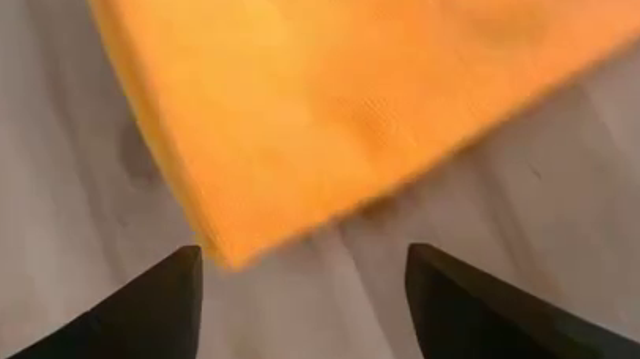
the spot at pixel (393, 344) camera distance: 170 millimeters
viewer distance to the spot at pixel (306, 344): 177 millimeters
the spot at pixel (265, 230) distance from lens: 163 millimeters
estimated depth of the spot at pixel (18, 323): 209 millimeters
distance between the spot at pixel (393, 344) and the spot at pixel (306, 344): 29 millimeters
